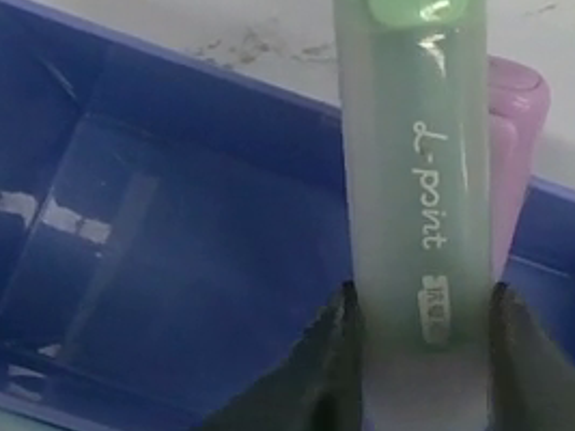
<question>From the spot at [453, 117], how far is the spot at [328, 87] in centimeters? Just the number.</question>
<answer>12.1</answer>
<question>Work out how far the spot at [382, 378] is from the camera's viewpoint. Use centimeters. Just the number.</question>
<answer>14.1</answer>
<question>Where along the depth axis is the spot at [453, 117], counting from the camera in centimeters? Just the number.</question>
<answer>12.4</answer>
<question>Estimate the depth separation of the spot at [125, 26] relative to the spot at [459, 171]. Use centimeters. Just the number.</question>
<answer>12.1</answer>
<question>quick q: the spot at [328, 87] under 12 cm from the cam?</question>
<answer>no</answer>
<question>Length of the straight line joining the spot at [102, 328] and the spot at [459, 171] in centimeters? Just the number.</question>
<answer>13.6</answer>
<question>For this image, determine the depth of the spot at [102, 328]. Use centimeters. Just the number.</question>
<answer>23.5</answer>
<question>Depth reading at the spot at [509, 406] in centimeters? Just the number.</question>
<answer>10.4</answer>
